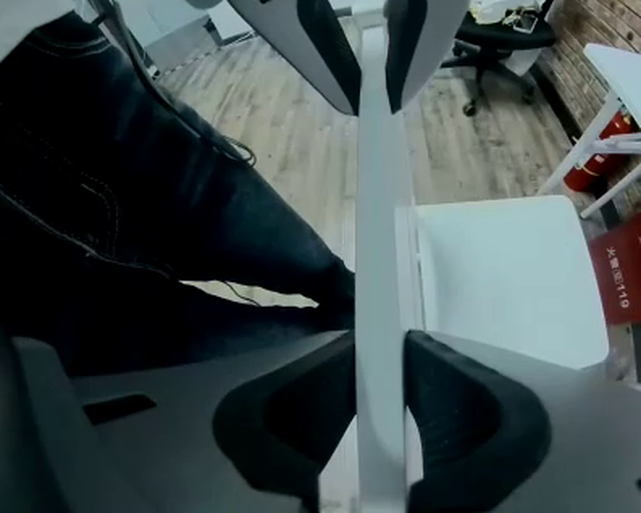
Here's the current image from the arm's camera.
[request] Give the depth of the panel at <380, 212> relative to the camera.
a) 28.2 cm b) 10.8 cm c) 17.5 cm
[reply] b)
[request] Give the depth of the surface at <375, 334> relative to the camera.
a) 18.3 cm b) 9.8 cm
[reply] b)
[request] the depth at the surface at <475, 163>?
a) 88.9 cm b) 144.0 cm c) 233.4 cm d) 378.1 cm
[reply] a)
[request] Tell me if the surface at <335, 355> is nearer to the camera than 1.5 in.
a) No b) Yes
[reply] a)
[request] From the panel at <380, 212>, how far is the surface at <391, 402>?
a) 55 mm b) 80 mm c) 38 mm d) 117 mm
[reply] b)
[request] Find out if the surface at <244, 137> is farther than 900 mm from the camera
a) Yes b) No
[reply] a)
